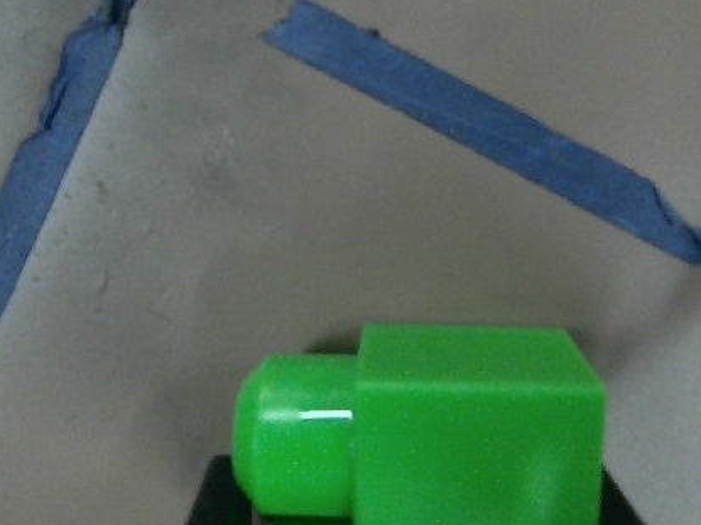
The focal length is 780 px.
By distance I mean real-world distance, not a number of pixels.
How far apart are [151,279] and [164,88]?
3.6cm

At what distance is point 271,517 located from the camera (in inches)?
5.61

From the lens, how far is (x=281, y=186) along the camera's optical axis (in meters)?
0.14

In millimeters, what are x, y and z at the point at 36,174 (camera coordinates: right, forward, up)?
(-59, 146, 17)

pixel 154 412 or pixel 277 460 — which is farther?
pixel 154 412

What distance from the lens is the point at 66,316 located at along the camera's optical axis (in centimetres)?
15.3

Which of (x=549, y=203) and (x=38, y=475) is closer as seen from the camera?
(x=549, y=203)

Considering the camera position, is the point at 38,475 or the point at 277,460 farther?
the point at 38,475

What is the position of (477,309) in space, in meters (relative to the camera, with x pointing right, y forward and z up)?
(0.024, 0.146, -0.009)

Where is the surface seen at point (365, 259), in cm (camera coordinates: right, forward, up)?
(0.3, 14.6, 0.1)

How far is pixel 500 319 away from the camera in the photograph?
14.7 cm

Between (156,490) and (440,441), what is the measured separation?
0.07 metres

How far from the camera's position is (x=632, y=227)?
141 millimetres

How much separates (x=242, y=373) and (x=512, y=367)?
5.4cm

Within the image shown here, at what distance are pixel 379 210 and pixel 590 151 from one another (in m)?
0.04

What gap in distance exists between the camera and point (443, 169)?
140 millimetres

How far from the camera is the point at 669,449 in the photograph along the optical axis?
0.15 metres

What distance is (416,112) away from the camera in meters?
0.14

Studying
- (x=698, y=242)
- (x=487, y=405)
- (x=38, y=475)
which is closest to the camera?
(x=487, y=405)

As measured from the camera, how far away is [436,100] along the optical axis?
0.14m

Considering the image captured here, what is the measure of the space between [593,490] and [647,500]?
0.129 feet

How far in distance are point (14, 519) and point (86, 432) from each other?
26 mm

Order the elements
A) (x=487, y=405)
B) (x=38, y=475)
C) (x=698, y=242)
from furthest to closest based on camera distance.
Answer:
1. (x=38, y=475)
2. (x=698, y=242)
3. (x=487, y=405)
